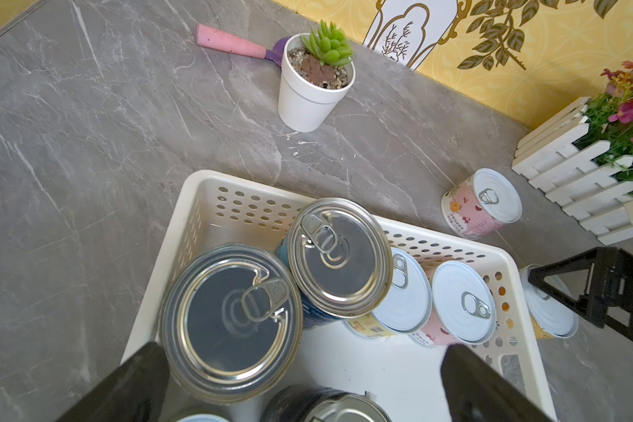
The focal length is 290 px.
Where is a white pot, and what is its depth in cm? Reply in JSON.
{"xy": [307, 102], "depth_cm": 35.0}
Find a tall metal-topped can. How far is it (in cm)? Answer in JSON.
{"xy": [333, 248], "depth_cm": 21.9}
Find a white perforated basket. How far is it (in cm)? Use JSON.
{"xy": [229, 209], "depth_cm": 28.1}
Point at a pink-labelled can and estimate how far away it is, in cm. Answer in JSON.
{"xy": [481, 205], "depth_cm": 36.8}
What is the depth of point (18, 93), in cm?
31.1
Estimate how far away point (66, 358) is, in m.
0.23
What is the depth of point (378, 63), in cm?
54.3
